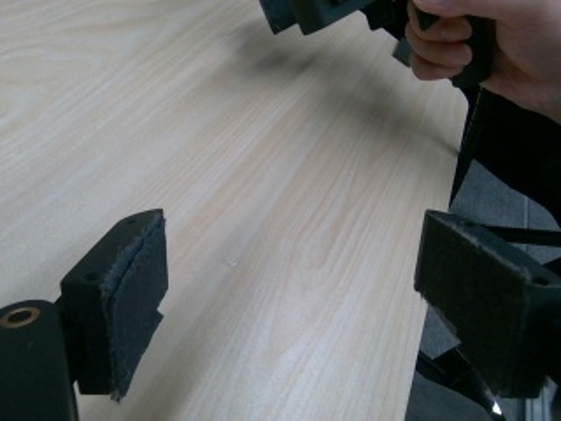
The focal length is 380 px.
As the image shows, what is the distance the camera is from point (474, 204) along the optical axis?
59.90 inches

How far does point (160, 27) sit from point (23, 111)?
0.11m

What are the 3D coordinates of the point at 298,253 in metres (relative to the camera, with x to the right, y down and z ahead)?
(0.009, 0.022, 0.199)

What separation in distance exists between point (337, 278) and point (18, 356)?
16.4 cm

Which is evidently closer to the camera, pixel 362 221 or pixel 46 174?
pixel 46 174

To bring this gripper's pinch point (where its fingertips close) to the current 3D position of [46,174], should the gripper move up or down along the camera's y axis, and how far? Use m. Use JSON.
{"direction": "up", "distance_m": 0.023}

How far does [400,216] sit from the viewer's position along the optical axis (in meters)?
0.25

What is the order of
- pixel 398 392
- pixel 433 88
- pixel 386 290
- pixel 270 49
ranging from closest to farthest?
1. pixel 398 392
2. pixel 386 290
3. pixel 270 49
4. pixel 433 88

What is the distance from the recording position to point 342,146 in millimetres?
263

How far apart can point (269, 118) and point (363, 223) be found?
0.292ft

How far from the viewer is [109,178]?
0.563ft

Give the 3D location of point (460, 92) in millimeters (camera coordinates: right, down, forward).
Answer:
(184, -122, 400)

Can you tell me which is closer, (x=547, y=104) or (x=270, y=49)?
(x=547, y=104)

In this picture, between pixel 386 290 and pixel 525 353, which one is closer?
pixel 525 353

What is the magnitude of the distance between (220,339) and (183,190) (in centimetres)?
7.4

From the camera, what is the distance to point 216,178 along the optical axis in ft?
0.66

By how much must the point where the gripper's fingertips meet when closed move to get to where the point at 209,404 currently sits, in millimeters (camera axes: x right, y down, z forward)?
(-30, 66, 29)

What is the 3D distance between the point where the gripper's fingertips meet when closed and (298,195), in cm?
10.8

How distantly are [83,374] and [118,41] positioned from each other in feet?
0.68

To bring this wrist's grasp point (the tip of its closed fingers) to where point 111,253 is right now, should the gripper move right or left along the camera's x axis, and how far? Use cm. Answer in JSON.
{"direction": "left", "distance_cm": 3.7}

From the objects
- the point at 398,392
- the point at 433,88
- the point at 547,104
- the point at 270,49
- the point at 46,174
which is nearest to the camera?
the point at 46,174

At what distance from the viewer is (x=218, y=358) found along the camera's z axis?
153 millimetres

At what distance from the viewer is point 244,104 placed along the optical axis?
24.0 centimetres

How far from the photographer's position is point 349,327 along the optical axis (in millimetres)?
190

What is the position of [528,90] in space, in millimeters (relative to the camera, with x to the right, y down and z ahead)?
(154, -75, 244)

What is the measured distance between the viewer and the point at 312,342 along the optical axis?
0.577ft

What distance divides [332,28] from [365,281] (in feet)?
0.80
